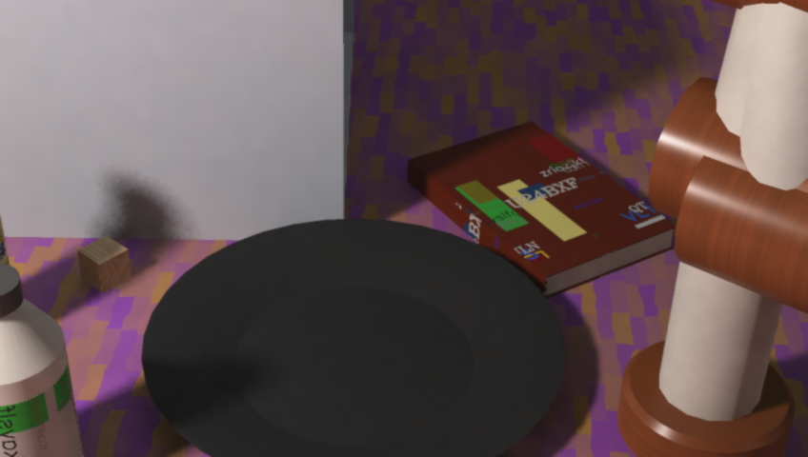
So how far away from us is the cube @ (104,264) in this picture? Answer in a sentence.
The cube @ (104,264) is at a depth of 34.3 inches.
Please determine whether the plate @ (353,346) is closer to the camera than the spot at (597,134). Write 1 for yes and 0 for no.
1
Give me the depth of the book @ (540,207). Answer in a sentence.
The estimated depth of the book @ (540,207) from the camera is 37.2 inches.
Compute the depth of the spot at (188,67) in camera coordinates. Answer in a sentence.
The z-distance from the camera to the spot at (188,67) is 33.7 inches.
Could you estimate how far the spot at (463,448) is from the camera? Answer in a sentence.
Relative to the camera, the spot at (463,448) sits at a depth of 29.3 inches.
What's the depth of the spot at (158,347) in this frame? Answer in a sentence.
In this image, the depth of the spot at (158,347) is roughly 31.7 inches.
